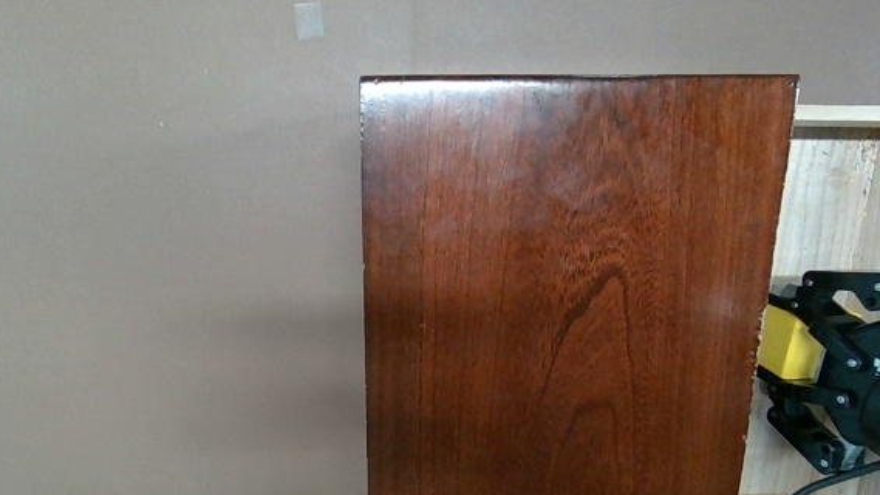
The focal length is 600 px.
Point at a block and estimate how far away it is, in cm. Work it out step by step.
Pixel: (791, 345)
Edge pixels: (778, 376), (799, 319)
Size in pixels = sqrt((799 - 778)^2 + (376 - 319)^2) = 61 px
Physical size: about 4.4 cm
Depth = focal length * physical size / size in pixels = 600 * 4.4 / 61 = 43.3 cm
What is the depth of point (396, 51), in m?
0.54
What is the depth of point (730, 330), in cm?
38.2
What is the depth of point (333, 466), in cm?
64.1
